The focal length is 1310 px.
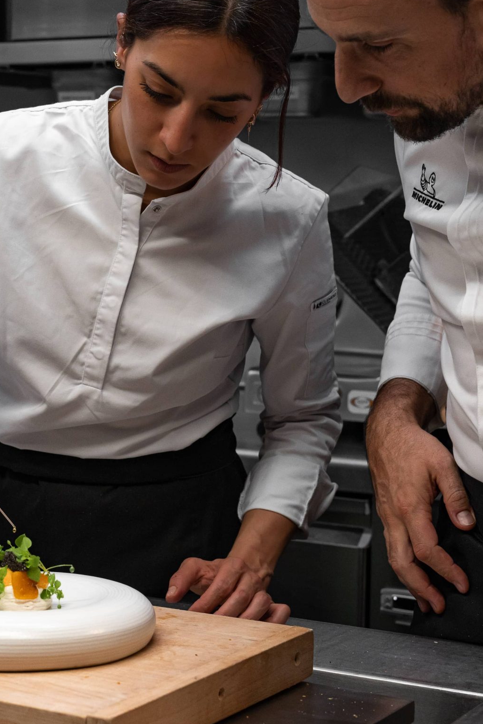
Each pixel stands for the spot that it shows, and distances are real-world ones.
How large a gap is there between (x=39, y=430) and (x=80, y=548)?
0.17 m

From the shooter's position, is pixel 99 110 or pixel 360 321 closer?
pixel 99 110

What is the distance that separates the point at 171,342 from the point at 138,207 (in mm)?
188

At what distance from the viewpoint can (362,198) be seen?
3.10m

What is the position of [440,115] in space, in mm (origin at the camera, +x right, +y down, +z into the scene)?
(210, -260, 1384)

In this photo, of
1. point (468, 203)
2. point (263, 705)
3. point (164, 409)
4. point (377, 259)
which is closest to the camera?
point (263, 705)

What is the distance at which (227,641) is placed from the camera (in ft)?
4.24

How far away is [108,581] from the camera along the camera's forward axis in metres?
1.38

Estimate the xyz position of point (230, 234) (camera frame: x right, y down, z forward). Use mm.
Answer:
(-16, -177, 1810)

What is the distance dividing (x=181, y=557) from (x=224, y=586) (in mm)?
270

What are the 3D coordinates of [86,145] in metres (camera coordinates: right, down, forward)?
(-0.21, -0.30, 1.78)

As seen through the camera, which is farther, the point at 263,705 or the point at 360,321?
the point at 360,321

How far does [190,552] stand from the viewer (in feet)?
5.95

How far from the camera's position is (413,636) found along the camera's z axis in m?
1.51

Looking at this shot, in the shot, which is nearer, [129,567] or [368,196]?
[129,567]

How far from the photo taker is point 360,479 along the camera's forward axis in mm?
2612

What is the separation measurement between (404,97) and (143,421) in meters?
0.60

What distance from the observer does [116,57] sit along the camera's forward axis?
5.55 ft

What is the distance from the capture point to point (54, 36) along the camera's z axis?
10.5ft

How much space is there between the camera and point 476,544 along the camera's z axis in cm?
152

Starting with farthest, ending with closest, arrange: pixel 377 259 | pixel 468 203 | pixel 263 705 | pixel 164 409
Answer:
pixel 377 259, pixel 164 409, pixel 468 203, pixel 263 705

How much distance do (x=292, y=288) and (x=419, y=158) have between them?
0.98 ft

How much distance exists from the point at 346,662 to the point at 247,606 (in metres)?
0.16
